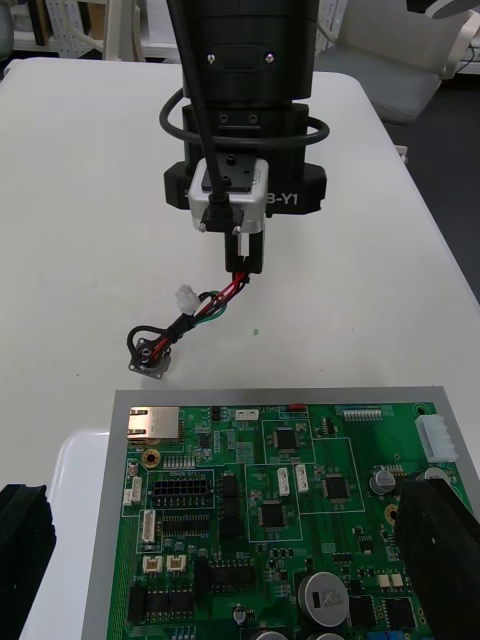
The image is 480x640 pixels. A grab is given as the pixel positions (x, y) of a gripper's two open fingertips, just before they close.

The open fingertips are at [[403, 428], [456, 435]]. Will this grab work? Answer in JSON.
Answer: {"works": true}

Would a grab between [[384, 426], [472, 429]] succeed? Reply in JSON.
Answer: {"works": true}

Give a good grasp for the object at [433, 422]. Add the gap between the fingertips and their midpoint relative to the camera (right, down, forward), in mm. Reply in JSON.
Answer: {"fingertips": [[403, 442], [462, 438]], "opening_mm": 34, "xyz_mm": [106, 66, 209]}

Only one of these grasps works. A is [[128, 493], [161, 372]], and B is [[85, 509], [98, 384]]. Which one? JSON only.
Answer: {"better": "A", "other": "misses"}

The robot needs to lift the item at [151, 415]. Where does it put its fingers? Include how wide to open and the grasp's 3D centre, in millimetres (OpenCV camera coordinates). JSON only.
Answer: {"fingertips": [[151, 467], [159, 394]], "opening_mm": 38, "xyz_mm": [-41, 56, 201]}

